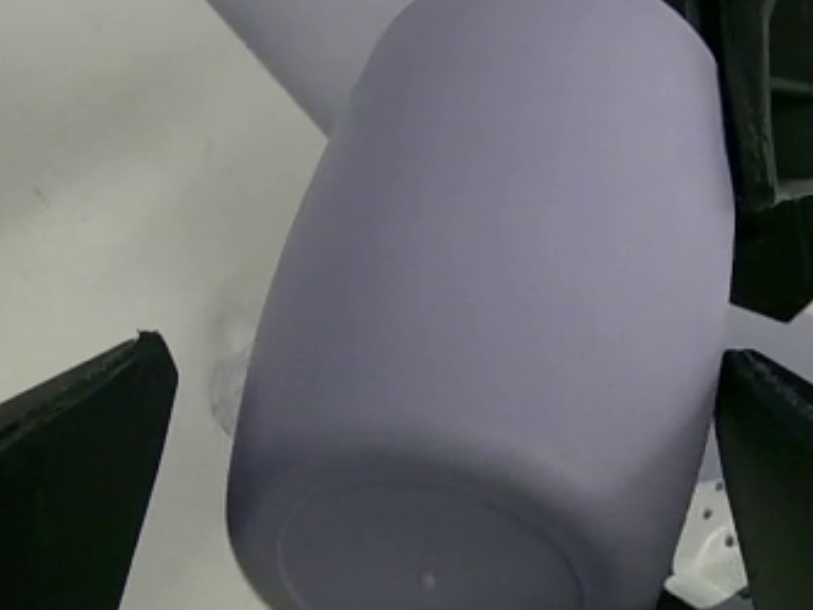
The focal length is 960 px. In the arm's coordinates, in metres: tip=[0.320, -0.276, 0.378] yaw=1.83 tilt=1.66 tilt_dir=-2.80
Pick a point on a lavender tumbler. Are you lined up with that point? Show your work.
Lavender tumbler: at (477, 396)
Going straight down, the gripper lands at: (439, 363)
Gap right in the image ≈ -0.014 m (measured parallel to the ground, though from here the point appears right of the landing spot)
Gap up in the image ≈ -0.026 m
Image right, in the arm's axes = (cos(yaw), sin(yaw)) = (cos(1.83), sin(1.83)) = (-0.256, 0.967)
Image up, in the arm's axes = (-sin(yaw), cos(yaw)) = (-0.967, -0.256)
Move = gap right × image right + gap up × image up = -0.014 × (-0.256, 0.967) + (-0.026) × (-0.967, -0.256) = (0.029, -0.007) m
Goal = tip + move = (0.320, -0.276) + (0.029, -0.007) = (0.349, -0.283) m
Distance to move = √(0.029² + (-0.007)²) = 0.030 m
Lined up (within 0.02 m)? 0.030 ≥ 0.02, so no
